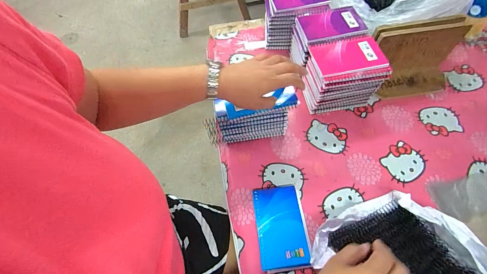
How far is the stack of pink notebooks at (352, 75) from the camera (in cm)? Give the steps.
Opposite edges: (304, 76), (390, 76)
True size ≈ 18.3 cm
Apparent size = 390 − 304 = 86 px
Focal length ≈ 250 px
Depth = focal length × true size / apparent size = 250 × 18.3 / 86 = 53.2 cm
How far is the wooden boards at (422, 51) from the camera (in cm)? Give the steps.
Opposite edges: (374, 32), (468, 32)
True size ≈ 20.3 cm
Apparent size = 468 − 374 = 94 px
Depth = focal length × true size / apparent size = 250 × 20.3 / 94 = 54.0 cm
